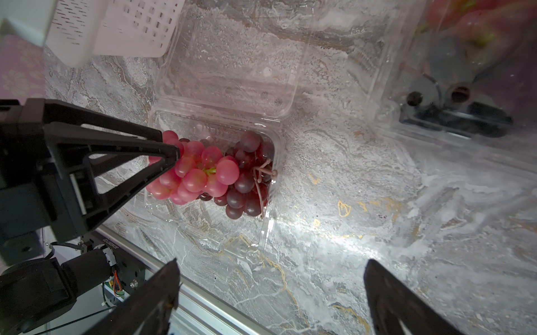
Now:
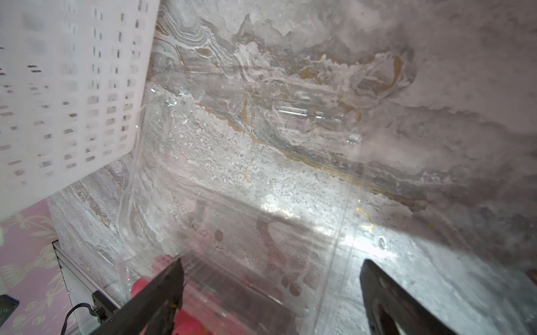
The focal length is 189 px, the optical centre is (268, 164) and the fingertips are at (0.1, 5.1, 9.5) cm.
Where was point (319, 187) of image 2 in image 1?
[297, 53]
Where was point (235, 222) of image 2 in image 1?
[239, 97]
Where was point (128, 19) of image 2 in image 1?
out of view
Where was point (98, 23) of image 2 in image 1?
out of view
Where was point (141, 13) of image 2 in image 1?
out of view
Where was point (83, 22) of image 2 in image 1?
out of view
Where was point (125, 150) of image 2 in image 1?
[160, 52]
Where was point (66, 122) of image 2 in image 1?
out of view
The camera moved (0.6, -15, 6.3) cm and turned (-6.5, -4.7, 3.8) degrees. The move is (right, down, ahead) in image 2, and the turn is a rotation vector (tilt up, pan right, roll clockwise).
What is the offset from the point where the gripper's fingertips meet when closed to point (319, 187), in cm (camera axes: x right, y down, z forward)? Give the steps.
Match in image 1: (297, 53)
Lens distortion: small, but non-square pixels can throw off triangulation
Depth by eye: about 12.3 cm
Right of the camera = (x - centre x) * depth / focal length = (319 - 268) * 12.3 / 189 = 3.3 cm
Down from the camera = (y - centre y) * depth / focal length = (187 - 164) * 12.3 / 189 = 1.5 cm
From the fingertips = (right, down, depth) - fingertips = (3.3, 1.5, 12.3) - (0.1, 5.1, 9.5) = (3.2, -3.6, 2.8) cm
Between the fingers? no
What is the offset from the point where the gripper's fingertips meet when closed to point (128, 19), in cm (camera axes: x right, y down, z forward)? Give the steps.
Match in image 1: out of view, so can't triangulate
Depth by eye: about 12.3 cm
Right of the camera: about -9.2 cm
Down from the camera: about -8.8 cm
From the fingertips = (right, down, depth) - fingertips = (-9.2, -8.8, 12.3) - (0.1, 5.1, 9.5) = (-9.3, -13.9, 2.8) cm
Between the fingers? no
